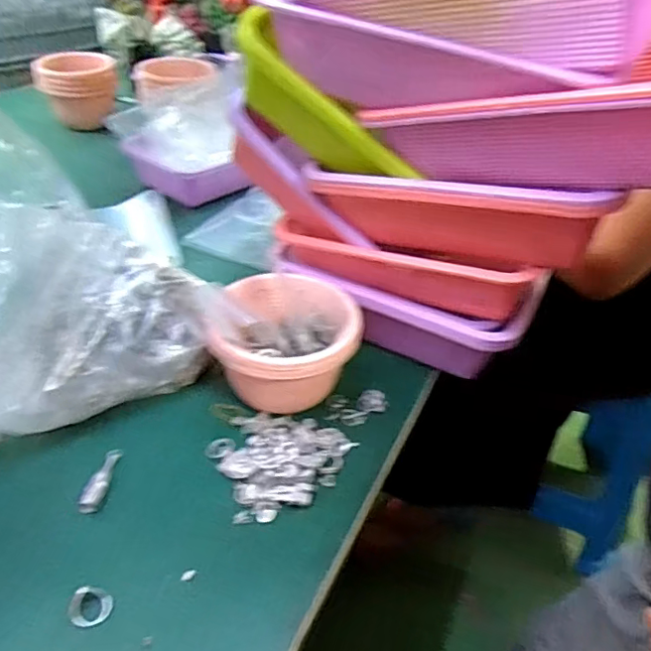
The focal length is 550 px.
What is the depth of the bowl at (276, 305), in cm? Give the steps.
Opposite edges: (207, 341), (362, 341)
Physical span ≈ 15.7 cm
Span in the image = 362 − 207 = 155 px
Distance from the camera = focal length × physical span ÷ span in the image = 550 × 15.7 ÷ 155 = 55.7 cm
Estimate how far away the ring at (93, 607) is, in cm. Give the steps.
Opposite edges: (68, 607), (114, 607)
Physical span ≈ 3.3 cm
Span in the image = 114 − 68 = 46 px
Distance from the camera = focal length × physical span ÷ span in the image = 550 × 3.3 ÷ 46 = 39.5 cm
